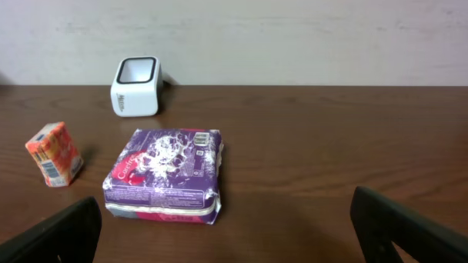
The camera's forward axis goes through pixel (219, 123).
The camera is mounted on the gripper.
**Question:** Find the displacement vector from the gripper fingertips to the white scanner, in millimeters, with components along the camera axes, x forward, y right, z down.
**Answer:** (370, -153, -110)

